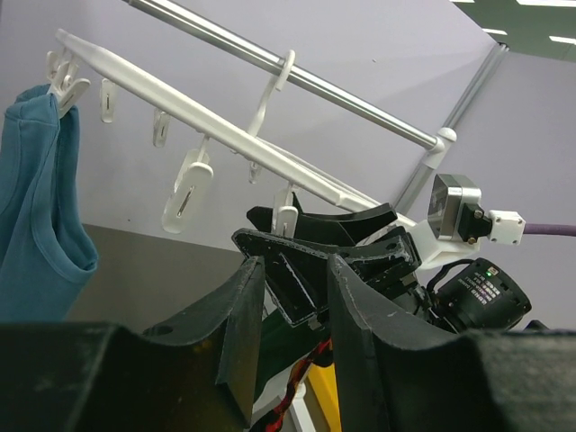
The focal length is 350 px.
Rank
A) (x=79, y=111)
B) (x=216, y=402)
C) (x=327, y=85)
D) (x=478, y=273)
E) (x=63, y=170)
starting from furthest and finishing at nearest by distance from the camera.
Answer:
(x=79, y=111)
(x=327, y=85)
(x=63, y=170)
(x=478, y=273)
(x=216, y=402)

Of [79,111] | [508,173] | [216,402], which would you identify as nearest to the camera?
[216,402]

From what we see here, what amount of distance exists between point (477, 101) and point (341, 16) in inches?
23.00

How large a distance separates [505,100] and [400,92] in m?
0.33

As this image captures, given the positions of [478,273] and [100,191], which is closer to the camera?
[478,273]

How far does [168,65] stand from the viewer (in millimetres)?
819

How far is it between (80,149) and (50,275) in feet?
1.94

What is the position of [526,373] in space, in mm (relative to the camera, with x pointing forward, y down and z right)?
(31, 14, 21)

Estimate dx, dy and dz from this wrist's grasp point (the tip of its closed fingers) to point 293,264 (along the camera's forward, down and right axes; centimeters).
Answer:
(10.0, 1.4, 0.0)

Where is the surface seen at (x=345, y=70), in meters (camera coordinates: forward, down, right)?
(0.986, -0.411, 0.148)

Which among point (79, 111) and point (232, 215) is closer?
point (79, 111)

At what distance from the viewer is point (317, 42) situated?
0.91 meters

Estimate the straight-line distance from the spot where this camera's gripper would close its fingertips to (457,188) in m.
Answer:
0.14

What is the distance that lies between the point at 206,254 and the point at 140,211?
0.759 ft

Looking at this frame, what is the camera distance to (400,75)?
106.6cm

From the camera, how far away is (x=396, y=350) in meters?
0.04

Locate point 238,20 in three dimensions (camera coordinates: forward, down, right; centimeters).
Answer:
(81.6, -46.0, -12.8)

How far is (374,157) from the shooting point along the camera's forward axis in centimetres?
119.1

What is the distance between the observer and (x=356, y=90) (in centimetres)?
103.5

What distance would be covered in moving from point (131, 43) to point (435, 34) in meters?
0.84

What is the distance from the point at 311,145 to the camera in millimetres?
1076

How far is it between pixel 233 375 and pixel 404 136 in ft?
1.45

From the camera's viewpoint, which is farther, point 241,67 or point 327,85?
point 241,67

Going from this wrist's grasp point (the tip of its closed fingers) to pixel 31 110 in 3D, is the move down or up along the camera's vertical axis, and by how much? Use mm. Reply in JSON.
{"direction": "up", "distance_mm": 105}

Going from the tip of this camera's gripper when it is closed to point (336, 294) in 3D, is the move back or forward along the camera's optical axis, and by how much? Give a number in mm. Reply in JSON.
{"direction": "back", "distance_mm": 42}

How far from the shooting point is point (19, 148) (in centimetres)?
28.7

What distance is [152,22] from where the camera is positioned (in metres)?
0.76
